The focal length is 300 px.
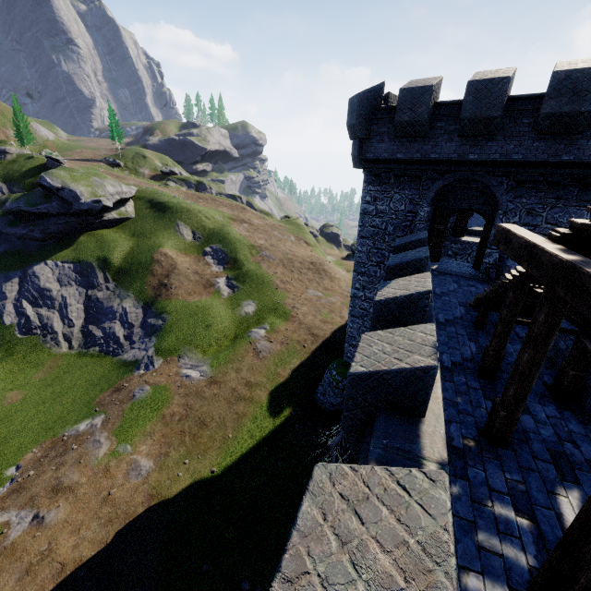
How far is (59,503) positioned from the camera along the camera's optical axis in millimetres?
15000

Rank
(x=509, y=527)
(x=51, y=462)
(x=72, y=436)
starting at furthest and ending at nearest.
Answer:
(x=72, y=436) > (x=51, y=462) > (x=509, y=527)

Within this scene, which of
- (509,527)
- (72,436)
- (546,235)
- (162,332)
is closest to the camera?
(509,527)

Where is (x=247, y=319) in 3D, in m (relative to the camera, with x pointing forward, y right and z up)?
(31.03, -4.99, -2.57)

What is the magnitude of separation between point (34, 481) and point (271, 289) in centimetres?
2464

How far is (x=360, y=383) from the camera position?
4.69 metres

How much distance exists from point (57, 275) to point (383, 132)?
126 feet

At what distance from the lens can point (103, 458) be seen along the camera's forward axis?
17328 mm

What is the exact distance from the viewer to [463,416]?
596 centimetres

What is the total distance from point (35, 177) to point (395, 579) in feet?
197

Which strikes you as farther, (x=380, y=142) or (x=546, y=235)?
(x=380, y=142)

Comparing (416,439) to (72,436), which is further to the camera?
(72,436)

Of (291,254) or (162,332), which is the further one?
(291,254)

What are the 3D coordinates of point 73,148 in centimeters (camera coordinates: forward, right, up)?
(6688, -5026, 3333)

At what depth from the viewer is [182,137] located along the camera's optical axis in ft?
252

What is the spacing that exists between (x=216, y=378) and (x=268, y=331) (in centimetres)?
673

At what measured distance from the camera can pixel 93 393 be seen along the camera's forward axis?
24984 millimetres

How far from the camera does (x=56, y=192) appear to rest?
1409 inches

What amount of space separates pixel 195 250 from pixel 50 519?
3248 centimetres

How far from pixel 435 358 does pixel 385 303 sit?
9.89ft

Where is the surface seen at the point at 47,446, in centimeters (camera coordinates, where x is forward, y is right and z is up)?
(2002, -1679, -1023)

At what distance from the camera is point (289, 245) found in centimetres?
4538

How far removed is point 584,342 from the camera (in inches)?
222
